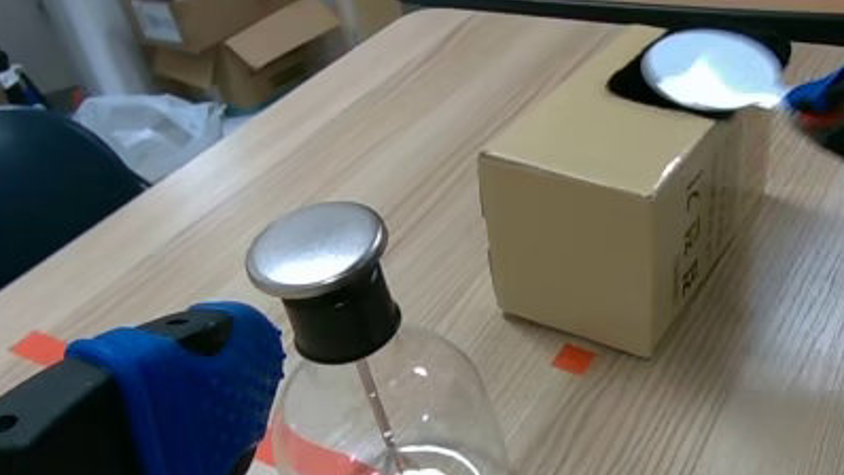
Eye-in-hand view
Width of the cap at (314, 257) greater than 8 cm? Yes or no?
No
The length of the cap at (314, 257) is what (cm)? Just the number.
5.7
